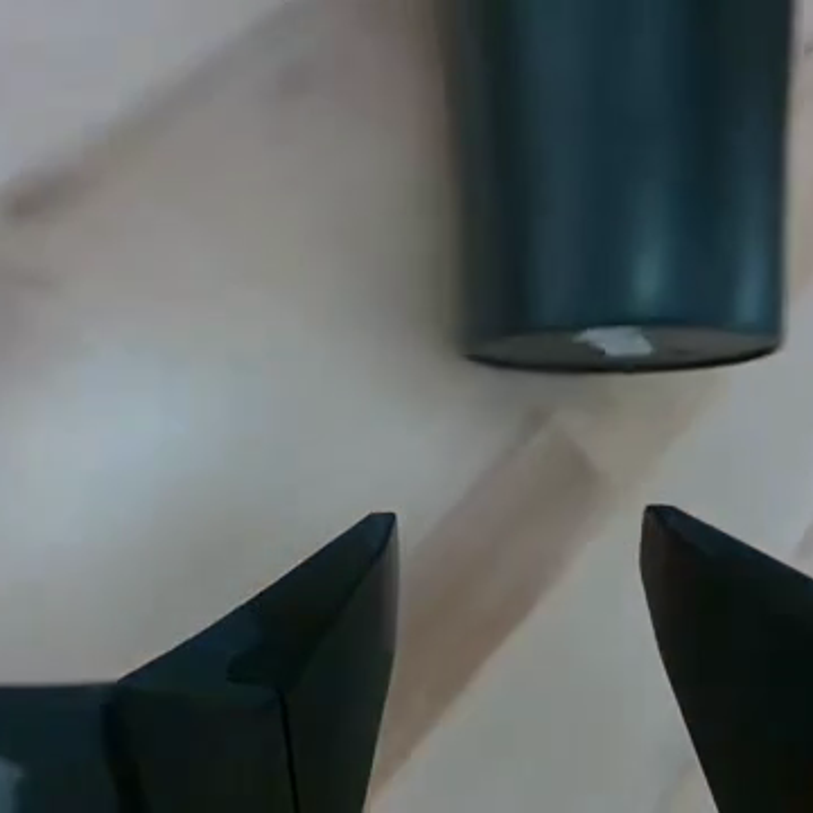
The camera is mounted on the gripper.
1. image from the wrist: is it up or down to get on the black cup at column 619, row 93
up
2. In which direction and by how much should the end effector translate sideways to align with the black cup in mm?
16 mm right
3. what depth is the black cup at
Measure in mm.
112 mm
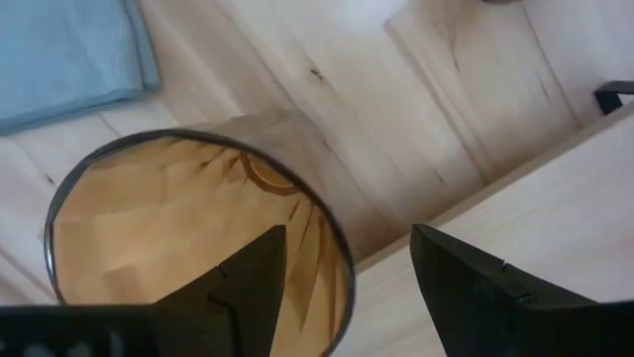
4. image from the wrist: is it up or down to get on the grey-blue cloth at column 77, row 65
up
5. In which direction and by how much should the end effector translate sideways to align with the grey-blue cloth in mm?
171 mm left
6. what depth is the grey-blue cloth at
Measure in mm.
212 mm
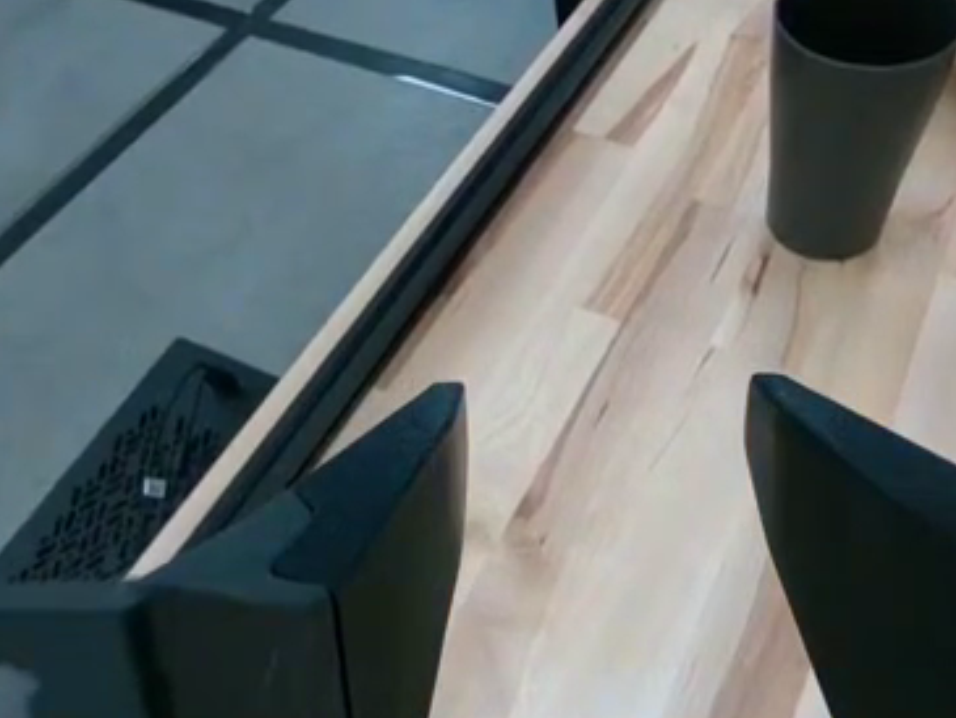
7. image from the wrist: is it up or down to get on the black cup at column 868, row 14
up
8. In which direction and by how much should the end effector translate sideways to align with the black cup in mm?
148 mm right
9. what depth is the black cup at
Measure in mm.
391 mm
